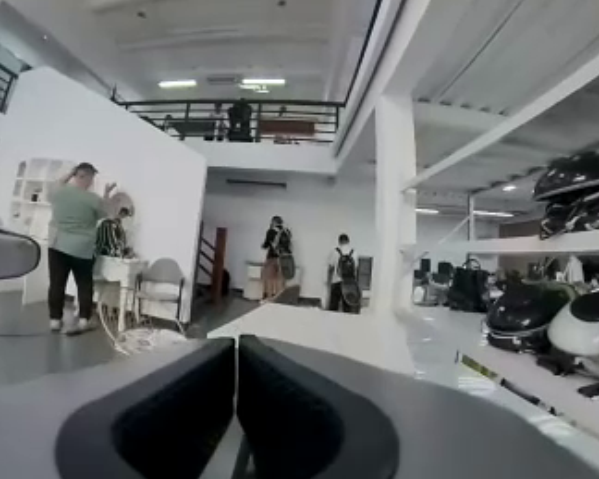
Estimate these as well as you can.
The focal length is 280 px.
<question>Is the point at (36, 76) at a shallower depth than the point at (233, 52)?</question>
<answer>Yes.</answer>
<question>the depth at the point at (76, 50)?</question>
<answer>4.62 meters.</answer>
<question>Is the point at (243, 130) nearer the camera than the point at (209, 43), or is it the reverse?</question>
<answer>The point at (243, 130).</answer>
<question>What's the range from the camera to the point at (429, 224)?</question>
<answer>6.17 meters.</answer>
<question>How distant is the point at (76, 50) from the point at (429, 224)?</question>
<answer>9.66 meters.</answer>
